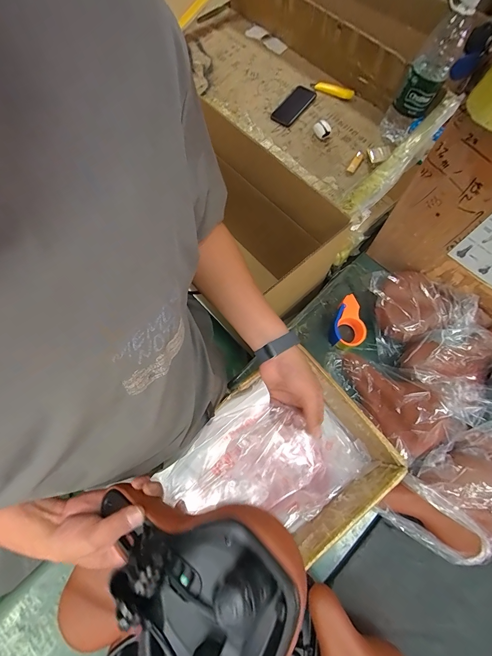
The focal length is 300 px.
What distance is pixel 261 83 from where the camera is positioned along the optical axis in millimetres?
998

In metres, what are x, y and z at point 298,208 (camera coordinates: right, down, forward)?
(0.141, -0.319, 0.800)

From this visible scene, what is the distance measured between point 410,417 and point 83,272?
673 mm

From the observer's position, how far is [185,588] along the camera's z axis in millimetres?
308

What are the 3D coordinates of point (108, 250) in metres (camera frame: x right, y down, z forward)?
(-0.090, -0.051, 0.196)

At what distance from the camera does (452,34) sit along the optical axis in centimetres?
72.2

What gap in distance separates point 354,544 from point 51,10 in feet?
2.891

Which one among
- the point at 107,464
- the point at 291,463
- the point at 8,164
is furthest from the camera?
the point at 291,463

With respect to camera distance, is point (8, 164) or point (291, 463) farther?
point (291, 463)

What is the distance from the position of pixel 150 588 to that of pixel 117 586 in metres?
0.031

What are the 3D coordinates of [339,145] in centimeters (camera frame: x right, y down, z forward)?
(28.2, -55.0, 90.0)

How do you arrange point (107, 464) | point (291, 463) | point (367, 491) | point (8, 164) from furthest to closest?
point (291, 463), point (367, 491), point (107, 464), point (8, 164)

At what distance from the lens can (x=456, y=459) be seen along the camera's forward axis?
23.93 inches

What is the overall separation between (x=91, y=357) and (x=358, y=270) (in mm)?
810

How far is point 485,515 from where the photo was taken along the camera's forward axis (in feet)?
1.818

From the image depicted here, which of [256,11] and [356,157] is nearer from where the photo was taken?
[356,157]

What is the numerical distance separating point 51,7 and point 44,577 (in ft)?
3.017

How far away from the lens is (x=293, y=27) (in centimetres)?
104.1

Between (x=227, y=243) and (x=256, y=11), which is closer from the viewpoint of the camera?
(x=227, y=243)

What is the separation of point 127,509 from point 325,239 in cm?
71.6

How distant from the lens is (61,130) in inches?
6.02

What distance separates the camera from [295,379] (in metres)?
0.427

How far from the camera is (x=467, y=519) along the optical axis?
50.5cm
